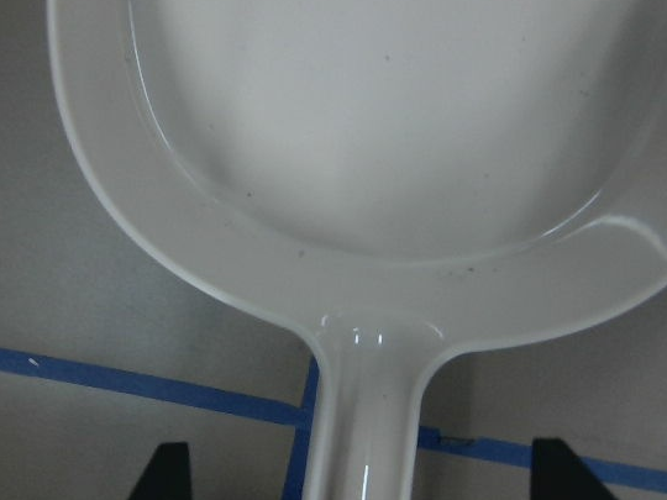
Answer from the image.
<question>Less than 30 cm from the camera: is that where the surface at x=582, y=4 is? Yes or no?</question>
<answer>Yes.</answer>
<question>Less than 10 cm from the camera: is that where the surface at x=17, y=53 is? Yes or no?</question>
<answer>No.</answer>
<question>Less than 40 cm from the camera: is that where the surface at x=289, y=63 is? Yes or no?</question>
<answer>Yes.</answer>
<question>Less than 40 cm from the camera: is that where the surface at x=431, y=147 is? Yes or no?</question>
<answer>Yes.</answer>
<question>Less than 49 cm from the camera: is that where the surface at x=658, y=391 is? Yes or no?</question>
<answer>Yes.</answer>
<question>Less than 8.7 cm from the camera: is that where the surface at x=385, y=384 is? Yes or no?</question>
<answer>No.</answer>
